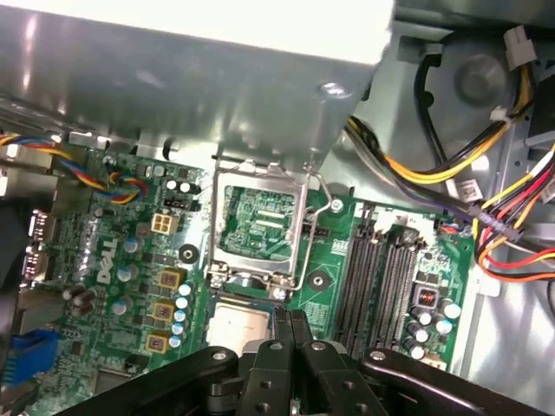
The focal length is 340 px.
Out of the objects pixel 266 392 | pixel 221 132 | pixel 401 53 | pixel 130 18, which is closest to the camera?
pixel 130 18

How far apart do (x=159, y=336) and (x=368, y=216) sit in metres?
0.131

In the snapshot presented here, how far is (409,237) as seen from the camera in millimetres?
169

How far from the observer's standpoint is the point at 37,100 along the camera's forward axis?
0.428 feet

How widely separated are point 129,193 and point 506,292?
225mm

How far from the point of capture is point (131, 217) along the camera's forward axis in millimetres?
197

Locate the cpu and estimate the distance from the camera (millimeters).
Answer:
(238, 326), 187 millimeters

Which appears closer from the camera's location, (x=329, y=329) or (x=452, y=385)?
(x=452, y=385)

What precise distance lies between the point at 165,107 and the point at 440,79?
16.7 centimetres

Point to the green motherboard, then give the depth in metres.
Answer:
(121,259), 0.197 metres

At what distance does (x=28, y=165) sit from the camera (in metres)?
0.171

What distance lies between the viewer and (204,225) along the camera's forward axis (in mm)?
195

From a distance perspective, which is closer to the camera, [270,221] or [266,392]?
[266,392]

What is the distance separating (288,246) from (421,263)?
7.4 centimetres

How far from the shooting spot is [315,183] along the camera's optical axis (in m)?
0.192

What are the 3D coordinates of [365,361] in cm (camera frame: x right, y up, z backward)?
(2.7, -4.5, -10.4)

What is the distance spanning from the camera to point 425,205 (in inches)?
7.72

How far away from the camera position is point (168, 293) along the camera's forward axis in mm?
195

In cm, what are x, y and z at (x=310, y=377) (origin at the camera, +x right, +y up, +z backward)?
(1.0, -4.7, -9.8)
